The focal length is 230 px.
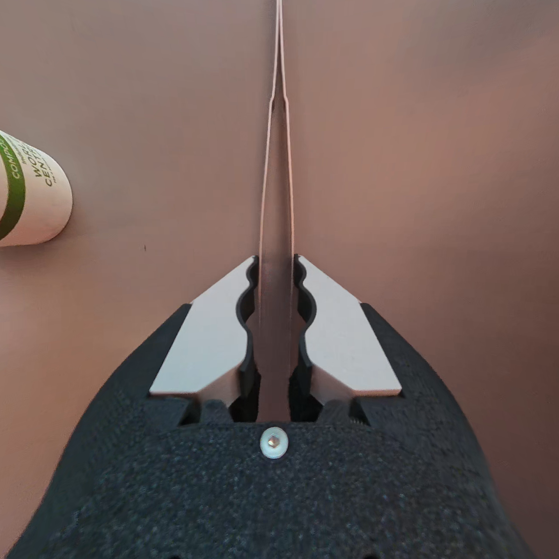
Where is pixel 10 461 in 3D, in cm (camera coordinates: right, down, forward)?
(-20.2, 13.6, 17.6)

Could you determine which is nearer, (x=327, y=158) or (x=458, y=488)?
(x=458, y=488)

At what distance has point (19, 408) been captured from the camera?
171 millimetres

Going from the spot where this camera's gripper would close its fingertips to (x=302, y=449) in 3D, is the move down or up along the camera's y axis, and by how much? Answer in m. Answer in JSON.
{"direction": "down", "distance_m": 0.050}

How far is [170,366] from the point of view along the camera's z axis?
0.229 feet

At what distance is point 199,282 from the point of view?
15.9 centimetres

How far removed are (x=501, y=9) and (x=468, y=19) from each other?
0.019 metres

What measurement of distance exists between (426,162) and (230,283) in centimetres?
14.3

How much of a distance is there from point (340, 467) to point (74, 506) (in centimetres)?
5.0

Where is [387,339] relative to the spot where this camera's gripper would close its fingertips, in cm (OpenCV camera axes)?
(3.6, 3.5, -7.3)

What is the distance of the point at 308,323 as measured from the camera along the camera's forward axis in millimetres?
106

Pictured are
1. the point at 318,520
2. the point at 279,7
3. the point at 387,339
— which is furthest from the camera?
the point at 279,7

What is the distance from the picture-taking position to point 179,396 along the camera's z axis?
0.205 feet

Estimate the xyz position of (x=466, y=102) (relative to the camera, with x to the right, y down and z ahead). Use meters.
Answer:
(0.114, -0.108, 0.142)

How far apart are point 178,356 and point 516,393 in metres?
0.222

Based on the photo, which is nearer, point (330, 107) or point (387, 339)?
point (387, 339)

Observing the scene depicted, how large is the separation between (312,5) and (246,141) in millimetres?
85

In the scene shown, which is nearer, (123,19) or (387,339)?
(387,339)

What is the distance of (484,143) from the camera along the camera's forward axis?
5.70 inches

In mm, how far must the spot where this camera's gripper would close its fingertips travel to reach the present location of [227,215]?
44

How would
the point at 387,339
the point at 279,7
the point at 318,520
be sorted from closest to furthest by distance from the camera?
the point at 318,520, the point at 387,339, the point at 279,7

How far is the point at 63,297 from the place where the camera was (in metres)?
0.161

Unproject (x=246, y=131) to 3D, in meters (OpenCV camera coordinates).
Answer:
(-0.021, -0.093, 0.147)

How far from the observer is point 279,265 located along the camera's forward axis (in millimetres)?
156

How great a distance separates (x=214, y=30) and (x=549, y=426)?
0.342m

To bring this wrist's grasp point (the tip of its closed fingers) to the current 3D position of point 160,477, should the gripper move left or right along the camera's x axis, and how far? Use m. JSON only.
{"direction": "left", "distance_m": 0.023}

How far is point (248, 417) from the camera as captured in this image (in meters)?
0.167
